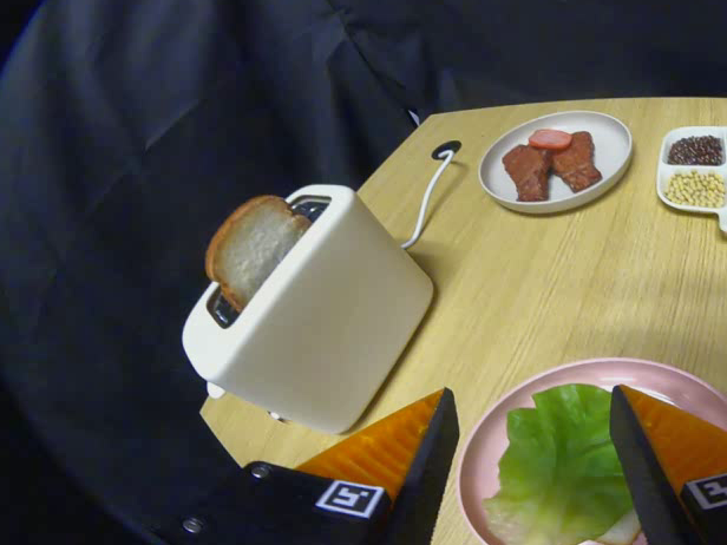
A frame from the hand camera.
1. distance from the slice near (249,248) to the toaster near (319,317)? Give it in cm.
Somewhere around 8.3 cm.
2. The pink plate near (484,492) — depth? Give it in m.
The depth is 0.232 m.
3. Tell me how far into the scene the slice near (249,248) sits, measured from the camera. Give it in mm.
Roughly 294 mm from the viewpoint.
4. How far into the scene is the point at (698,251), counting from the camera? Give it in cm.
That's 24.4 cm.
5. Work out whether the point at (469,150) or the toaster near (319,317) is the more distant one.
The point at (469,150), by depth.
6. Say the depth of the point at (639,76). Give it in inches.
Its depth is about 18.5 in.
